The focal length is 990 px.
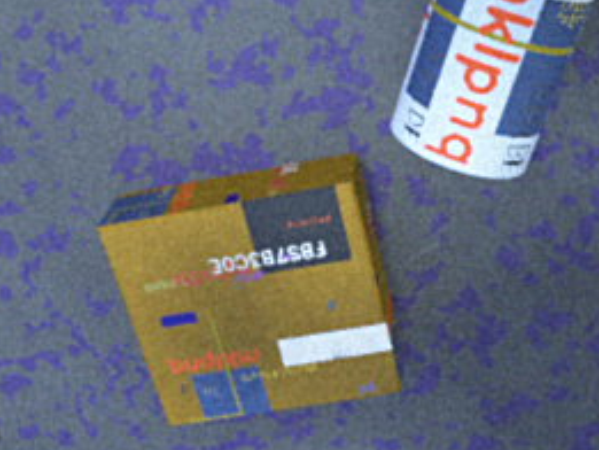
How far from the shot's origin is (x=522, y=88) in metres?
0.207

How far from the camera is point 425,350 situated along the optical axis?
0.275 meters

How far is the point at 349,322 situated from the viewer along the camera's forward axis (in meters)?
0.249

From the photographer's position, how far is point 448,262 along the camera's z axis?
10.32 inches

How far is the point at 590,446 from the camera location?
0.283 metres

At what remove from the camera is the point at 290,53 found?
243 mm

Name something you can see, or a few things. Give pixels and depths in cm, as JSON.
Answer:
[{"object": "box", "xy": [255, 290], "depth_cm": 24.8}]

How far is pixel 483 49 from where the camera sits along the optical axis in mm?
204
